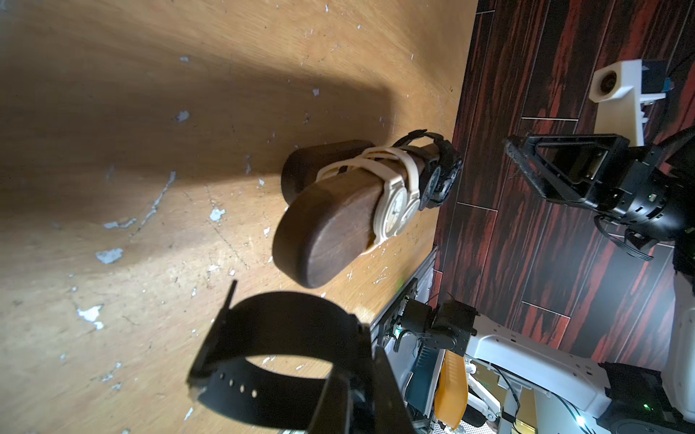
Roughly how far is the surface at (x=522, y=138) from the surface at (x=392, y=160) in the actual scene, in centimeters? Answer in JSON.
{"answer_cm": 18.0}

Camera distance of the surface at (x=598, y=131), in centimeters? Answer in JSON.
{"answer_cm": 27.2}

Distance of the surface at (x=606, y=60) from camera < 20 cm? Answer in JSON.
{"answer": false}

